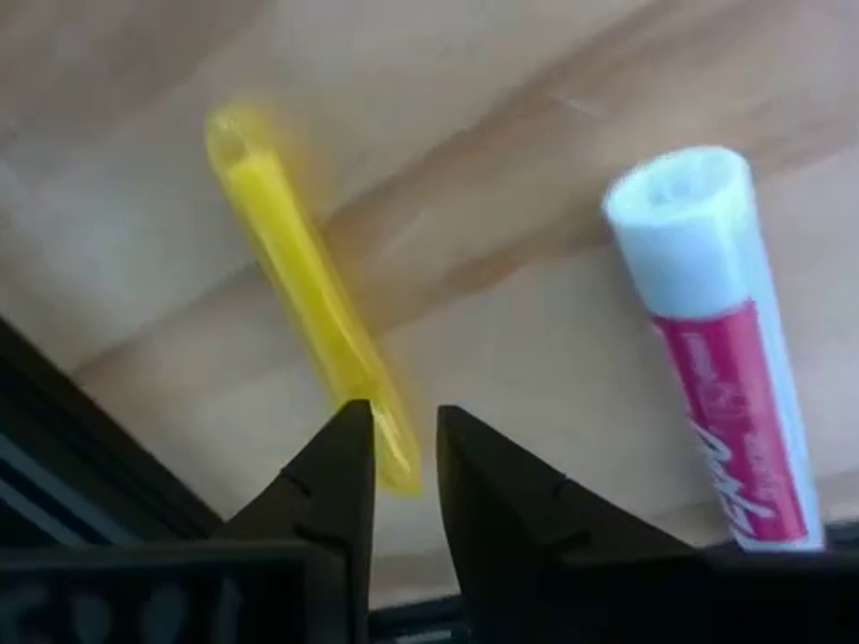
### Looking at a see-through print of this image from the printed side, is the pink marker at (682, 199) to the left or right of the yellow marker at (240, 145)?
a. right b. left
a.

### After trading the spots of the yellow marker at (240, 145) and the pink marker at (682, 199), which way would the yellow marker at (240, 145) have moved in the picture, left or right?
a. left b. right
b.

